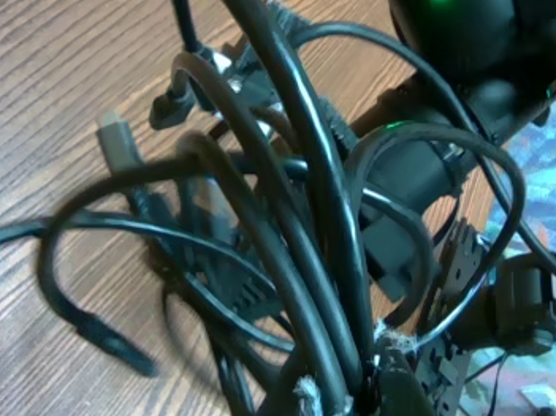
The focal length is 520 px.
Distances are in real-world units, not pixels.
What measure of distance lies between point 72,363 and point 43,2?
27.8 cm

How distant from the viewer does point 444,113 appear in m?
0.222

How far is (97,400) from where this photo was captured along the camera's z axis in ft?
1.204

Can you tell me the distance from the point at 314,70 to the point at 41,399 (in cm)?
41.6

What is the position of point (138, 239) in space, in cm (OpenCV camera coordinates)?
(-10.4, 2.3, 41.5)

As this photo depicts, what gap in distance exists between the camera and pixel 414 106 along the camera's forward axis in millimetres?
227

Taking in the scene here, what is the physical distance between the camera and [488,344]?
1.566 feet

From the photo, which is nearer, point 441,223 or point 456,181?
point 456,181

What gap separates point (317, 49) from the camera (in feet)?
1.997

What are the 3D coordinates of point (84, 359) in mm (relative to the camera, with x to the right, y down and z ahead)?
(-126, 100, 370)

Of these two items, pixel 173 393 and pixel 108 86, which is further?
pixel 108 86

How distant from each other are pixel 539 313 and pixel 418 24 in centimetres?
32.4

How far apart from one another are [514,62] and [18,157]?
33.2 centimetres

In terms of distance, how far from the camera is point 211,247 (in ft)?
0.836

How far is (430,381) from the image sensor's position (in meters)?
0.510

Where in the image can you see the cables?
(311, 130)

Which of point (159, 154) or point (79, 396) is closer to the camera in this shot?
point (79, 396)

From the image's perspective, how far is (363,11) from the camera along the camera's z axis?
690mm
